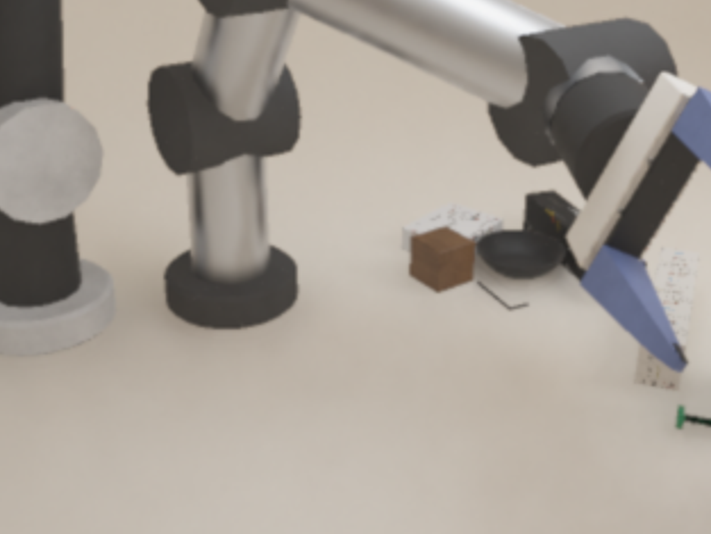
From where this photo was taken, how far away is the point at (39, 316)?
=> ~35.1 inches
Estimate how far from the lens the block located at (441, 260) is.
=> ~38.9 inches
is the camera less than 20 inches away from the bowl located at (521, 253)
Answer yes or no.
=> No
checking depth order, the point at (696, 51) or the point at (251, 242) nearer the camera?
=> The point at (251, 242)
farther from camera: the point at (287, 217) than the box located at (678, 307)? Answer yes or no.
=> Yes
The point at (537, 273) or the point at (119, 10), which one's closer?
=> The point at (537, 273)
depth of the point at (14, 282)
=> ~35.3 inches
